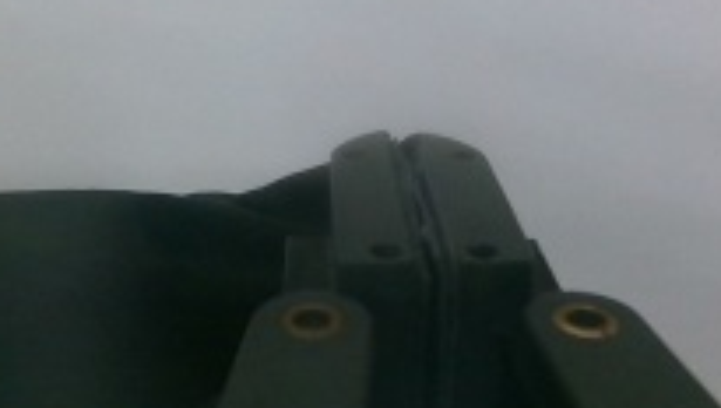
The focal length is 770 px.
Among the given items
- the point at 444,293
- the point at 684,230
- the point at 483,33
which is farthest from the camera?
the point at 483,33

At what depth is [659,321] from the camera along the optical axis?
0.16m

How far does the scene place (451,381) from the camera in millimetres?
85

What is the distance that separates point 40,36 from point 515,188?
0.16 metres

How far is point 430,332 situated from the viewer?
85 mm

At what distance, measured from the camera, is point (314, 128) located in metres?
0.20

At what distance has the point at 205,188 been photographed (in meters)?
0.20

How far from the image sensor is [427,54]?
0.21m

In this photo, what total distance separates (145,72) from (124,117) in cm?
1.8

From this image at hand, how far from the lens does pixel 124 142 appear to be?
211 millimetres

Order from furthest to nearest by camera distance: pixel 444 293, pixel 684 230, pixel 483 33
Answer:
pixel 483 33 → pixel 684 230 → pixel 444 293

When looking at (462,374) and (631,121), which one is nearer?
(462,374)

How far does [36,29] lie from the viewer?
0.24m

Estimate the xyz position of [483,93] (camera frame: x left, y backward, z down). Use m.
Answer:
(-0.033, -0.203, -0.030)

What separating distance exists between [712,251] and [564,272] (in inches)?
1.26

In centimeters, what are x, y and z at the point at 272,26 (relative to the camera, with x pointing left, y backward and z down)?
(2.7, -22.8, -5.4)

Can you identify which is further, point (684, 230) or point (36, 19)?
point (36, 19)

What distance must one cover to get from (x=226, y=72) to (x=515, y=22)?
8.4 cm

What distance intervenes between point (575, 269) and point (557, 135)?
1.47 inches

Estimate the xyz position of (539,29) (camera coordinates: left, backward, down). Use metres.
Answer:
(-0.050, -0.212, -0.049)

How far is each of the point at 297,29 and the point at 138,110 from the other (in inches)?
2.06

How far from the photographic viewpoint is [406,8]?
22.4 cm
